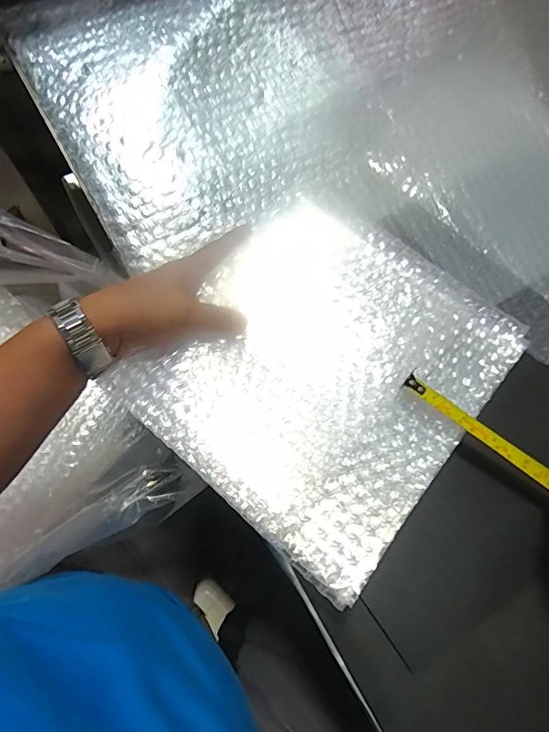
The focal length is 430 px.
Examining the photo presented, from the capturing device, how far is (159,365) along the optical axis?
326 mm

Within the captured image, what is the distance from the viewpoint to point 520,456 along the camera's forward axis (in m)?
0.309

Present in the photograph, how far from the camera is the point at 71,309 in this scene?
300 millimetres

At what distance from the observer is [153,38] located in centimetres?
40.9

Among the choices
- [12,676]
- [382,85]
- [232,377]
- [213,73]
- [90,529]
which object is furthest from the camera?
[382,85]

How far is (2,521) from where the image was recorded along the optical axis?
411mm

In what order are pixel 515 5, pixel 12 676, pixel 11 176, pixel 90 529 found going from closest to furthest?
1. pixel 12 676
2. pixel 90 529
3. pixel 515 5
4. pixel 11 176

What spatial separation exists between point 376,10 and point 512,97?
0.585 ft

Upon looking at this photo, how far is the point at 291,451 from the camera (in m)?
0.303

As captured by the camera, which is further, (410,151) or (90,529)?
(410,151)

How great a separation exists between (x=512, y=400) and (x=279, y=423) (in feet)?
0.637

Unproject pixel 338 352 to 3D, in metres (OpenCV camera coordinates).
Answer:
(0.050, -0.011, 0.336)

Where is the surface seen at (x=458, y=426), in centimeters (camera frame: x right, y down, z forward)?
(13.5, 4.5, 31.7)

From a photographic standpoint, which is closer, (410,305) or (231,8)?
(410,305)

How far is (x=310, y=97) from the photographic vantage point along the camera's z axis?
0.446 meters

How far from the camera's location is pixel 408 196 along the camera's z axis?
418 mm

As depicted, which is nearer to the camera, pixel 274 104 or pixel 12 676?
pixel 12 676

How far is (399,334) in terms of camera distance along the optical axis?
1.127 feet

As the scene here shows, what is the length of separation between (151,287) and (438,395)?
0.227 metres

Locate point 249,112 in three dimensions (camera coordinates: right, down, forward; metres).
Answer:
(-0.025, -0.251, 0.428)

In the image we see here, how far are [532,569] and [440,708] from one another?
10.8cm

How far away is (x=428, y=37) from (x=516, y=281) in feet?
1.022
